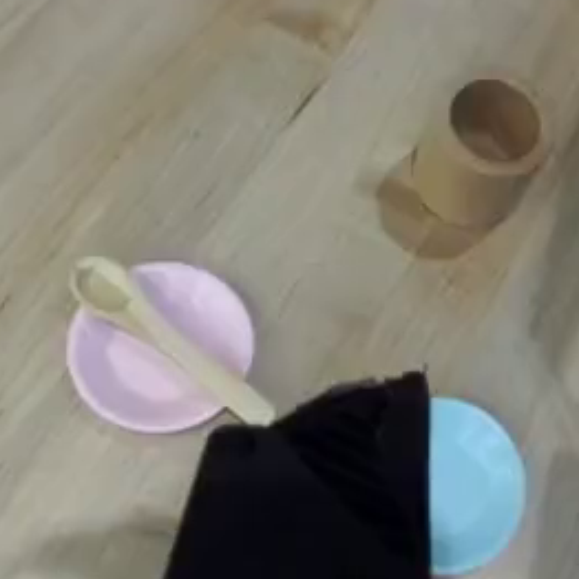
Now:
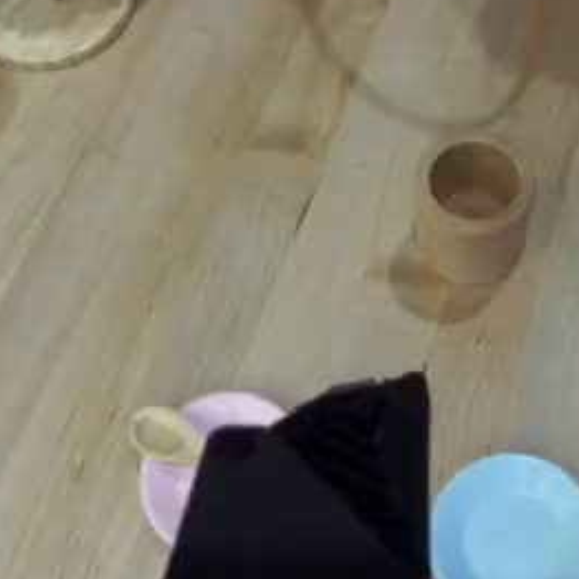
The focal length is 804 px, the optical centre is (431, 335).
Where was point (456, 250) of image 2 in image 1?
[454, 187]
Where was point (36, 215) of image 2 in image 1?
[13, 19]
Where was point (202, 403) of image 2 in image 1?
[156, 268]
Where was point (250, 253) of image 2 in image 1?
[239, 128]
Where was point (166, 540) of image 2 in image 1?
[85, 403]
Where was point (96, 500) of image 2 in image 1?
[15, 339]
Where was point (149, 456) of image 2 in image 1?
[85, 307]
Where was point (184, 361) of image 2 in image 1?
[144, 219]
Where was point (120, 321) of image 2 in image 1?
[83, 159]
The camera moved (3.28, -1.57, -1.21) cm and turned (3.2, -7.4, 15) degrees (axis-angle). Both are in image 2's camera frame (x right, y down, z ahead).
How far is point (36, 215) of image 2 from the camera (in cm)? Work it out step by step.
Match in image 1: (13, 19)
Lens distortion: small
Corrected for the turn = (13, 19) rotated by (-3.2, 7.4, -15) degrees = (86, 183)
Parallax in x = 86 − 36 = 50 px
Pixels from centre = 86 − 431 = -345 px
Depth = (focal length × move right − pixels from centre × move ahead) / parallax = (804 × 3.28 − (-345) × (-1.21)) / 50 = (2637.12 − 417.45) / 50 = 2219.67 / 50 = 44.4 cm
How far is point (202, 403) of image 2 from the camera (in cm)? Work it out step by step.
Match in image 1: (156, 268)
Lens distortion: small
Corrected for the turn = (156, 268) rotated by (-3.2, 7.4, -15) degrees = (265, 372)
Parallax in x = 265 − 202 = 63 px
Pixels from centre = 265 − 431 = -166 px
Depth = (focal length × move right − pixels from centre × move ahead) / parallax = (804 × 3.28 − (-166) × (-1.21)) / 63 = (2637.12 − 200.86) / 63 = 2436.26 / 63 = 38.7 cm
